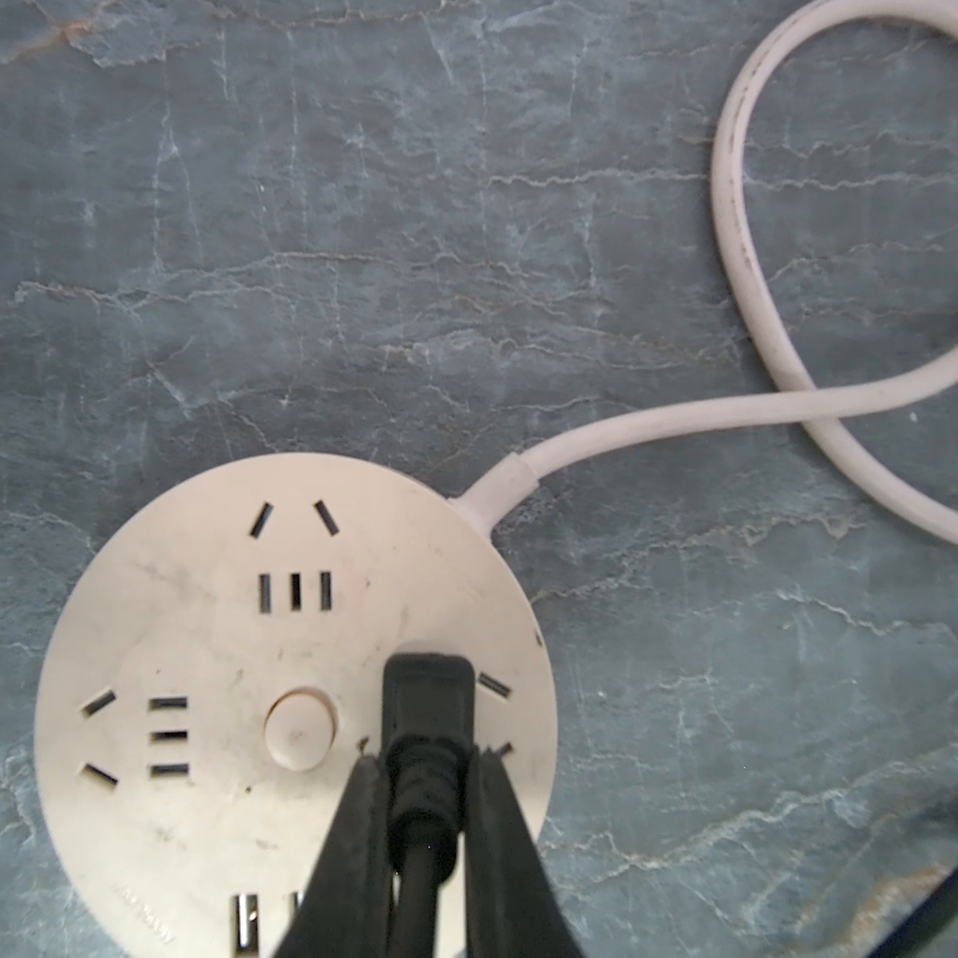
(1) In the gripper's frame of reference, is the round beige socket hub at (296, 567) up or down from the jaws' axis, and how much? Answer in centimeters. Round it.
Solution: up: 2
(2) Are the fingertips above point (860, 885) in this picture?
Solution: yes
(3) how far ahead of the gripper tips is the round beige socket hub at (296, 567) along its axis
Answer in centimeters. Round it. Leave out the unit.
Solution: 3
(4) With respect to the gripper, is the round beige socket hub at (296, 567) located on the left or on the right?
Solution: left
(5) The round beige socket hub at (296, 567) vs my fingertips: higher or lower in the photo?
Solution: higher
